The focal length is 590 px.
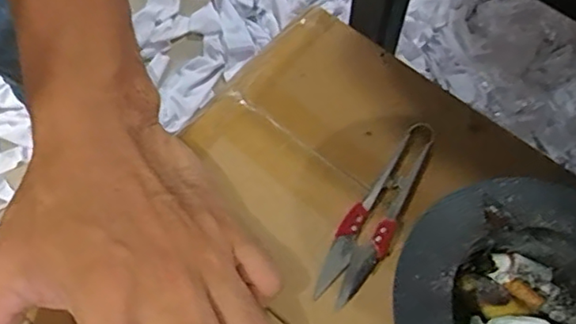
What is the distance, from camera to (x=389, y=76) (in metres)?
0.326

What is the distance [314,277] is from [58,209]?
119mm

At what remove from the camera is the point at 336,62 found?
0.329 metres

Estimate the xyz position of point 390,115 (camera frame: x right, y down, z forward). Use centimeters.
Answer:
(5.5, -2.5, 31.6)

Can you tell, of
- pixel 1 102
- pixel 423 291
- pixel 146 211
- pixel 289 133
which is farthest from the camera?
pixel 1 102

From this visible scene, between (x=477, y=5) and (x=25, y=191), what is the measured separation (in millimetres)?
1176

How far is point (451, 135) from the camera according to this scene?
1.008 ft

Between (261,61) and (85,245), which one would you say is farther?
(261,61)

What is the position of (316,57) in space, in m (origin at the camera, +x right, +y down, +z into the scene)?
(0.016, -0.058, 0.329)

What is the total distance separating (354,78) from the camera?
1.068 feet

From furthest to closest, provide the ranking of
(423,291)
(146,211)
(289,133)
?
(289,133), (146,211), (423,291)

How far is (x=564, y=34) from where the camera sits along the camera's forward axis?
113.2cm

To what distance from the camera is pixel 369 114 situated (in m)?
0.316

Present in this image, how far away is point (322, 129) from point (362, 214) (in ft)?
0.178

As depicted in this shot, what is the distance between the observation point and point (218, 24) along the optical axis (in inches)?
48.07

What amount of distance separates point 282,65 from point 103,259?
0.498 feet

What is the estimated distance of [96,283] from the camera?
22.2 cm

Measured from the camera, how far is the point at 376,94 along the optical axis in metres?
0.322

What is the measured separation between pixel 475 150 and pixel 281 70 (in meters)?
0.112

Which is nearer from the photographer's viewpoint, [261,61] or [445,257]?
[445,257]

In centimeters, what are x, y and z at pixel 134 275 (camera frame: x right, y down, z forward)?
(-5.9, 4.3, 22.5)

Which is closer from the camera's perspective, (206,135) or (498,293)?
(498,293)

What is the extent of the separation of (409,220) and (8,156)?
101.3 centimetres
